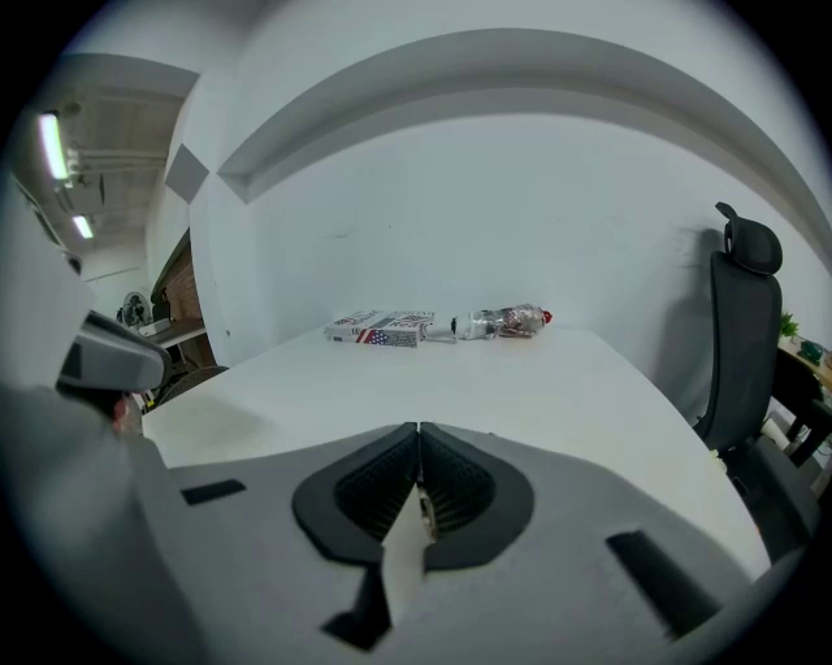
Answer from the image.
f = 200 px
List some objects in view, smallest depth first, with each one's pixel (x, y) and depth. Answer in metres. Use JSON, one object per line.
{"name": "clear plastic bottle", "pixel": [524, 320], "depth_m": 0.402}
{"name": "white cardboard box", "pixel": [375, 327], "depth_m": 0.453}

